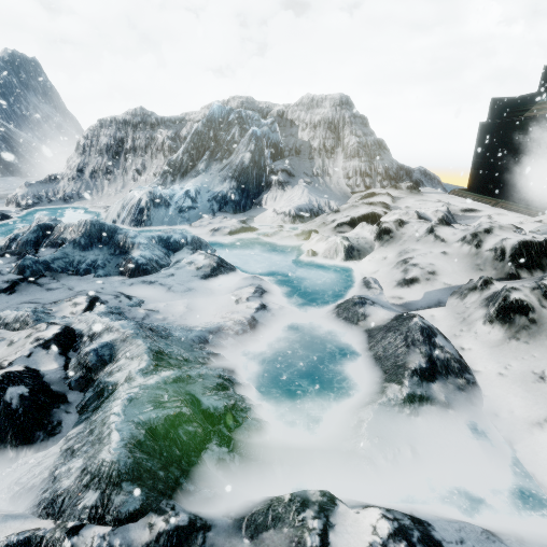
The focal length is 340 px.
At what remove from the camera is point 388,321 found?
5.77 m

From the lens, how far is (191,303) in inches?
273

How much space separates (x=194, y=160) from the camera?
711 inches

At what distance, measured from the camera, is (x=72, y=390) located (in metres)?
4.20

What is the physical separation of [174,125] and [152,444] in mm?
22512

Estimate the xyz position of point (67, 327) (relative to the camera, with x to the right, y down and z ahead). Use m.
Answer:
(-3.12, 0.83, 5.21)

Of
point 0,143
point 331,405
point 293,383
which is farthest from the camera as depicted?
point 0,143

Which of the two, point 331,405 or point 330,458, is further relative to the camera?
point 331,405

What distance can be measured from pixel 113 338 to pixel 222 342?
158cm

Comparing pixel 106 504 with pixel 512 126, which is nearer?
pixel 106 504

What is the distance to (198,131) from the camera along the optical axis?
61.4 feet

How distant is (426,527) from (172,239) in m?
8.52

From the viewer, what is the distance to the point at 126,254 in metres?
8.74

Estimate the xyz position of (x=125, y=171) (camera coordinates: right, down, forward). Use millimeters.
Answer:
(-8783, -6028, 20623)

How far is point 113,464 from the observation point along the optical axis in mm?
2901

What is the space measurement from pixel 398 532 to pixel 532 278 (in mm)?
5652

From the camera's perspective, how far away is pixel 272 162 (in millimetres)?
18009

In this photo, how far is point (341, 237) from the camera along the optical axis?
9.68m

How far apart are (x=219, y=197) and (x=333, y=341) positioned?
1143 cm

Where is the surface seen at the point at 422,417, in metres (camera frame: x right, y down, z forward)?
(1.74, 1.68, 3.97)

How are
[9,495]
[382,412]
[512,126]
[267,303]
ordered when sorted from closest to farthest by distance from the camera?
[9,495] < [382,412] < [267,303] < [512,126]

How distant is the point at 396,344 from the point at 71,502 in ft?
13.4

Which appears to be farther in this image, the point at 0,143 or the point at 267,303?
the point at 0,143
